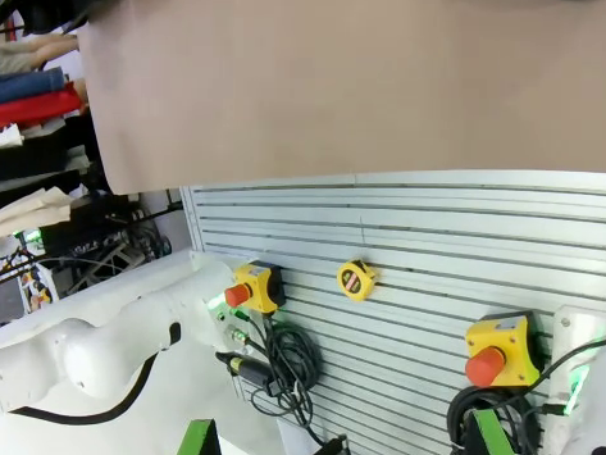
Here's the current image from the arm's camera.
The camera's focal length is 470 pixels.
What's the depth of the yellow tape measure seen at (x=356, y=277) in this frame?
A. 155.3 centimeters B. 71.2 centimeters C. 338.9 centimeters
B
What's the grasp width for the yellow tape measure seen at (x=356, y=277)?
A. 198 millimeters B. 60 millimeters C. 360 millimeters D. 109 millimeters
B
